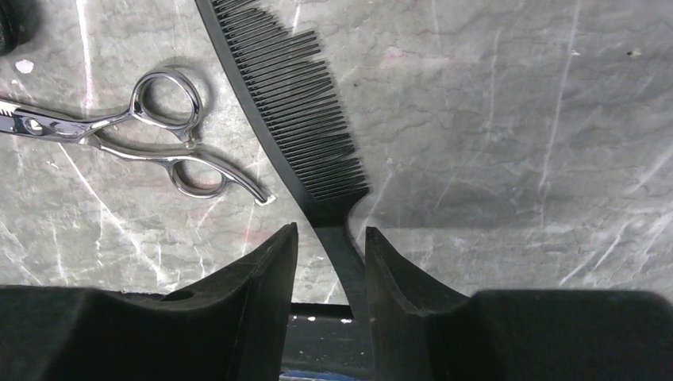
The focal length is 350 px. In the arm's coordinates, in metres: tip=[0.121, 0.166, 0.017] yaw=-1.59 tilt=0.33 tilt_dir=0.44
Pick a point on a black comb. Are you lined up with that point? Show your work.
Black comb: at (278, 79)
Spot straight below the gripper: (333, 217)
Offset right in the picture ≈ -0.019 m
Offset up in the picture ≈ 0.062 m
Picture right, in the arm's axes = (cos(yaw), sin(yaw)) = (cos(-1.59), sin(-1.59)) = (-0.019, -1.000)
Picture up, in the arm's axes = (-sin(yaw), cos(yaw)) = (1.000, -0.019)
Move = offset right · picture right + offset up · picture up = -0.019 · (-0.019, -1.000) + 0.062 · (1.000, -0.019) = (0.062, 0.018) m
Goal = tip + move = (0.121, 0.166) + (0.062, 0.018) = (0.183, 0.184) m
Length of the move = √(0.062² + 0.018²) = 0.065 m
Lined up (within 0.02 m)? 0.065 ≥ 0.02, so no
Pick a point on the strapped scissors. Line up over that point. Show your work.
Strapped scissors: at (26, 121)
Spot straight below the gripper: (333, 217)
Offset right in the picture ≈ -0.131 m
Offset up in the picture ≈ 0.042 m
Picture right, in the arm's axes = (cos(yaw), sin(yaw)) = (cos(-1.59), sin(-1.59)) = (-0.019, -1.000)
Picture up, in the arm's axes = (-sin(yaw), cos(yaw)) = (1.000, -0.019)
Move = offset right · picture right + offset up · picture up = -0.131 · (-0.019, -1.000) + 0.042 · (1.000, -0.019) = (0.044, 0.130) m
Goal = tip + move = (0.121, 0.166) + (0.044, 0.130) = (0.165, 0.296) m
Length of the move = √(0.044² + 0.130²) = 0.137 m
Lined up already (within 0.02 m)? 0.137 ≥ 0.02, so no
